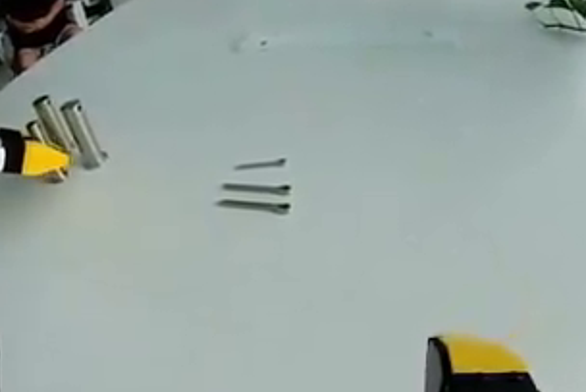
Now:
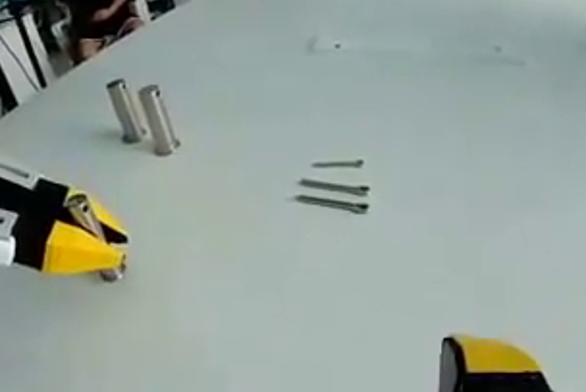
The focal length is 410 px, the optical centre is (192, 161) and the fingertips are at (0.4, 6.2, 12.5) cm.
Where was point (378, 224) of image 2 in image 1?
[299, 224]
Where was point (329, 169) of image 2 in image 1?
[251, 170]
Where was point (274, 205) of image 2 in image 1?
[198, 212]
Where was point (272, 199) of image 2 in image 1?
[197, 206]
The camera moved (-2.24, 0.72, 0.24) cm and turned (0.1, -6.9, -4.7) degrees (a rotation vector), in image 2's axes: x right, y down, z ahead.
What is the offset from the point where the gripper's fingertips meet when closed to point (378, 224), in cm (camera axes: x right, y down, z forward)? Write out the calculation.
In image 1: (299, 224)
Lens distortion: too large to triangulate
Depth ≈ 24.3 cm
Right of the camera ≈ 12.0 cm
Down from the camera ≈ 4.1 cm
Offset = (right, down, depth) - fingertips = (12.0, 4.1, 24.3) - (0.4, 6.2, 12.5) = (11.6, -2.1, 11.8) cm
Between the fingers? no
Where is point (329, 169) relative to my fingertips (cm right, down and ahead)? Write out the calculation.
In image 1: (251, 170)
Lens distortion: too large to triangulate
Depth ≈ 30.4 cm
Right of the camera ≈ 10.5 cm
Down from the camera ≈ 0.6 cm
Offset = (right, down, depth) - fingertips = (10.5, 0.6, 30.4) - (0.4, 6.2, 12.5) = (10.1, -5.6, 17.9) cm
Between the fingers? no
